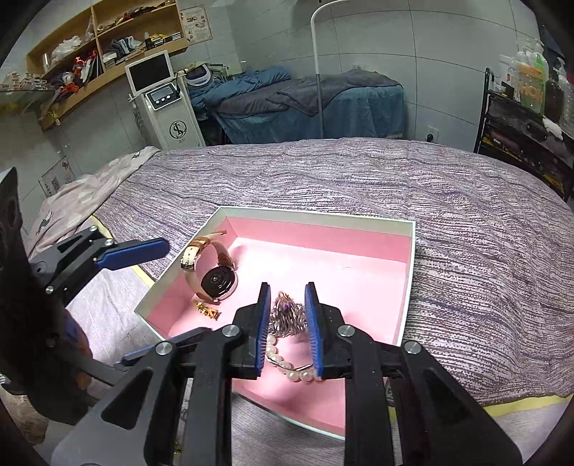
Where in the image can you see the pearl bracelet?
(287, 366)

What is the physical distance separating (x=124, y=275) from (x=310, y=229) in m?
0.292

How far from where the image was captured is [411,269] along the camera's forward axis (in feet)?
0.392

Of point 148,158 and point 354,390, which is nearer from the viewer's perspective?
point 354,390

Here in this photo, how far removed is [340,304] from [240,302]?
9.3 centimetres

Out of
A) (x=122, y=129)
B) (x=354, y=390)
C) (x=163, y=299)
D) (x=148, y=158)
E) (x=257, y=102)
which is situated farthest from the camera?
(x=122, y=129)

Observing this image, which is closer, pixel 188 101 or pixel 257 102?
pixel 257 102

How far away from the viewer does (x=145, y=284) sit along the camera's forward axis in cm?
25.1

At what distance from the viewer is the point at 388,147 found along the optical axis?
0.341 meters

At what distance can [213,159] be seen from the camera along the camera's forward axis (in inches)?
19.55

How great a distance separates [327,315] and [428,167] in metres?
0.291

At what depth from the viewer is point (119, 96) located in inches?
50.03

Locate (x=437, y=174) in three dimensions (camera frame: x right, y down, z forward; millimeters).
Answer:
(207, -79, 244)

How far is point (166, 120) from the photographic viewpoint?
1.274 m

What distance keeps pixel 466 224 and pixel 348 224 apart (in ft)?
0.458

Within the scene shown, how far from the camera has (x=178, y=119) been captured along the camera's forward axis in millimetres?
1334

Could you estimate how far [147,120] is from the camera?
3.993ft

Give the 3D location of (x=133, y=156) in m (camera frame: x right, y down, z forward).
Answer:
(-0.662, -0.327, 0.751)
